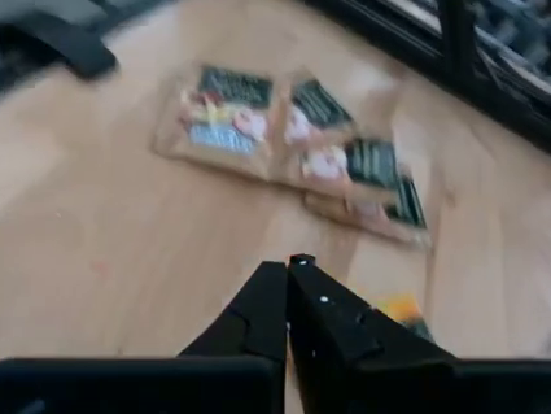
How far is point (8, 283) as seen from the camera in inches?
5.58

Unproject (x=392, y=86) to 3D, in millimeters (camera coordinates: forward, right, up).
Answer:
(356, 97, 101)

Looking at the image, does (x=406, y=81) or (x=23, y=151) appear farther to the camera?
(x=406, y=81)

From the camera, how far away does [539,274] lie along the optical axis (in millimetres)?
281

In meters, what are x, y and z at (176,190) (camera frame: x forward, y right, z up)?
(0.197, -0.047, 0.008)

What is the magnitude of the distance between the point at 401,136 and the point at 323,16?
0.151 metres

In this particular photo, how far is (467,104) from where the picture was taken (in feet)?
1.300

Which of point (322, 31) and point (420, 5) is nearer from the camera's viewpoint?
point (322, 31)

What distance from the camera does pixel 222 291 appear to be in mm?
176

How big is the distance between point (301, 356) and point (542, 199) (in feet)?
1.080

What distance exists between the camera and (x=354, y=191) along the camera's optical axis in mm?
231

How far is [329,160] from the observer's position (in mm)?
239

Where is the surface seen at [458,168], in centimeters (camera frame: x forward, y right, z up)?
(31.8, 13.4, 2.9)

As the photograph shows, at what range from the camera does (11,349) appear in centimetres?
13.1

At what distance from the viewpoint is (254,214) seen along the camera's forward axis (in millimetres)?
208

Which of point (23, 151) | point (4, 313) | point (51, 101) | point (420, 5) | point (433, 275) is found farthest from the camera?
point (420, 5)

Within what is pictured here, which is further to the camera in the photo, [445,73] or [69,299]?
[445,73]

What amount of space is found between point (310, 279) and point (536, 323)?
0.714 feet

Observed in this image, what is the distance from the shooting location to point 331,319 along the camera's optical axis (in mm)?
72

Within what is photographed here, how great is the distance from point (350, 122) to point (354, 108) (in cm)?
5.1

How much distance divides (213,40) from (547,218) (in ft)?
0.914

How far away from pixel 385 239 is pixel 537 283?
112mm

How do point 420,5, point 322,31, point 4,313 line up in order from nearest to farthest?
point 4,313 → point 322,31 → point 420,5
